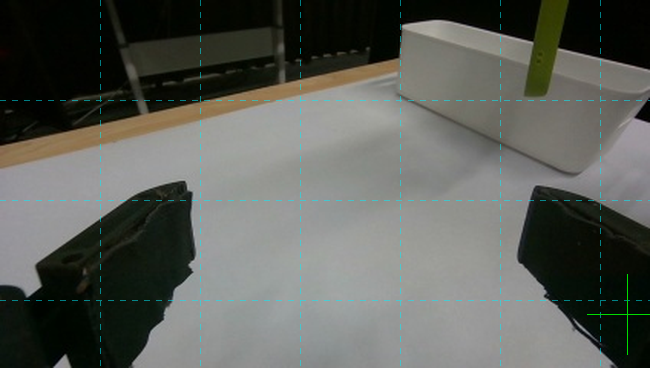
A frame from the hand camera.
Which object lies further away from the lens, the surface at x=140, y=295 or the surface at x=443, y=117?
the surface at x=443, y=117
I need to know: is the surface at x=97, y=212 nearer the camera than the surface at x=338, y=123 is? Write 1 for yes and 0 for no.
1
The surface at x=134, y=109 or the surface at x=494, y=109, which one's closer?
the surface at x=494, y=109
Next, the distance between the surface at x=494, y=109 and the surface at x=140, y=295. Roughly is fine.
around 40 cm
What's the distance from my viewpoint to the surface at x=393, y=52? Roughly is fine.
around 147 cm
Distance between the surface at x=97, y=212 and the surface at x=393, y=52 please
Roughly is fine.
around 143 cm
